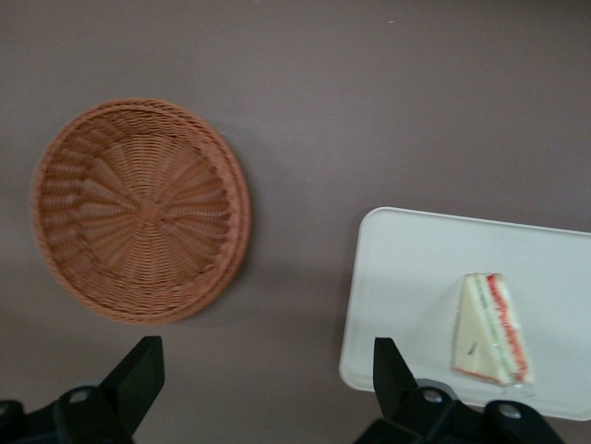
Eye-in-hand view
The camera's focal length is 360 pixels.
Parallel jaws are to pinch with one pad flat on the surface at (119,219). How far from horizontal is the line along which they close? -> 88°
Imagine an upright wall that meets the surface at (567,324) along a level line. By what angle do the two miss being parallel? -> 90°
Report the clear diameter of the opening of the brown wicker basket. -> 27.3 centimeters
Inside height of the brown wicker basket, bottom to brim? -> 4.5 centimeters
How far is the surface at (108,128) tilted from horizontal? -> 60°
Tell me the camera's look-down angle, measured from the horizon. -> 85°
